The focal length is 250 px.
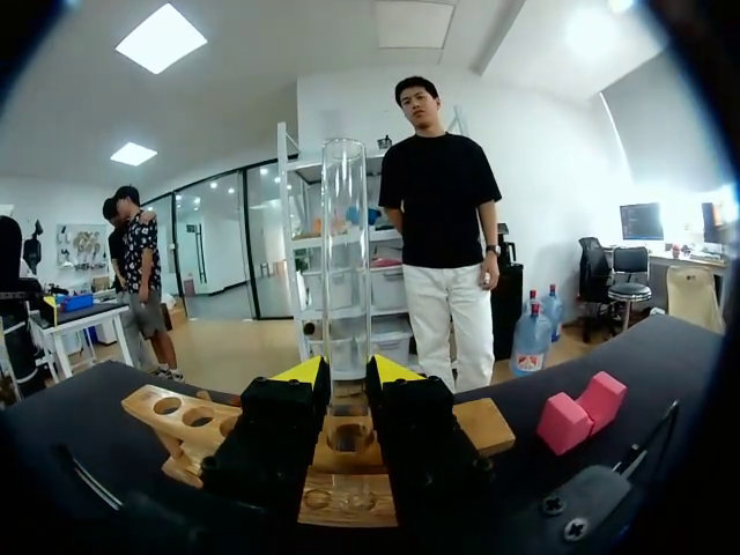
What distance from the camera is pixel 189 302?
3724 millimetres

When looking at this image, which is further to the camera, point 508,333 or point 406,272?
point 508,333

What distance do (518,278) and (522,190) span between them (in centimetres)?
79.5

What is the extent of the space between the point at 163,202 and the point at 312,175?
12.497 feet

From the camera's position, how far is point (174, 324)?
2947mm

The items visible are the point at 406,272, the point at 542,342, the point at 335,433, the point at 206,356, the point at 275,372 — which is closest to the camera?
the point at 335,433

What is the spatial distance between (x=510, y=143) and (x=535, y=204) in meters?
0.56

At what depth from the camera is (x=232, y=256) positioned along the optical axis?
3.55 m

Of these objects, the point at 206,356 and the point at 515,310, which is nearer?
the point at 515,310

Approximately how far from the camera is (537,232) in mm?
1639

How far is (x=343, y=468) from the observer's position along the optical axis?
83 mm

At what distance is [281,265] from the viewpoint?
11.024 feet

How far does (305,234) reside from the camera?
1.39 m

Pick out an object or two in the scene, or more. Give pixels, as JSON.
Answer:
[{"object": "pale wooden rack", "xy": [348, 491]}]

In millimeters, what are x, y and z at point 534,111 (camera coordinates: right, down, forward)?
(1698, -1495, 1463)

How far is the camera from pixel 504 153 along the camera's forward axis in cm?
159.8

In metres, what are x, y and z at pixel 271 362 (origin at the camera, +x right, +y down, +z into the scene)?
(-0.752, 0.835, 1.993)

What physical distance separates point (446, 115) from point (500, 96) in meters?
0.65
